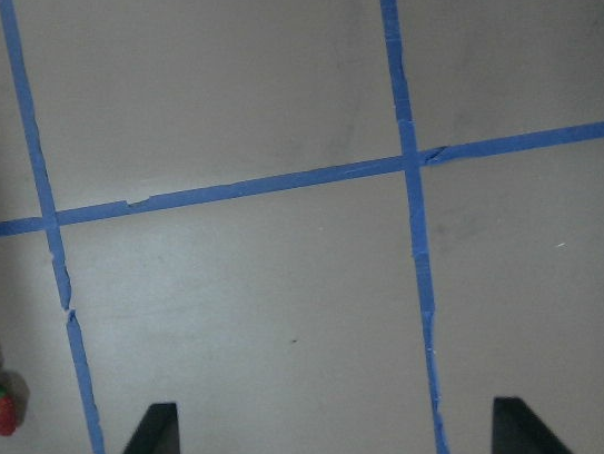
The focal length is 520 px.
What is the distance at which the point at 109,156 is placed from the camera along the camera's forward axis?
341mm

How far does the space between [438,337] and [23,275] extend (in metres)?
0.29

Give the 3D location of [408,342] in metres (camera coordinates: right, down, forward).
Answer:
(0.073, 0.079, 0.356)

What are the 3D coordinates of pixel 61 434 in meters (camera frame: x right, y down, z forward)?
(-0.173, 0.150, 0.369)

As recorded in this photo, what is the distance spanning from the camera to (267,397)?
363 mm

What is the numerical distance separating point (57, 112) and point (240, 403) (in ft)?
0.77

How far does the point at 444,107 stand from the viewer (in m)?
0.33

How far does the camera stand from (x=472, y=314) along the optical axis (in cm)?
35.3

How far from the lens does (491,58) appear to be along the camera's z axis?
1.077ft

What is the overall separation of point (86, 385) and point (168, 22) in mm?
254

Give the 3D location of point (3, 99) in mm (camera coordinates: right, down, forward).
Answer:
(-196, -84, 336)

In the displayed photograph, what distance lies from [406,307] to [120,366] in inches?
8.01

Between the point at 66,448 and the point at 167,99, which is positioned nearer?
the point at 167,99

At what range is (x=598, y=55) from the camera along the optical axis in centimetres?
32.7

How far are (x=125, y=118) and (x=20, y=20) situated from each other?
3.56 inches

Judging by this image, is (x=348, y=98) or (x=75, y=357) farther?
(x=75, y=357)

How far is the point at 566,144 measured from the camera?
1.099 ft

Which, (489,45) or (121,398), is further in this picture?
(121,398)

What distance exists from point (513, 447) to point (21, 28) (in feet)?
1.18

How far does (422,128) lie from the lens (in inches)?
13.20

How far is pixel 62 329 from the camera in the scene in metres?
0.36
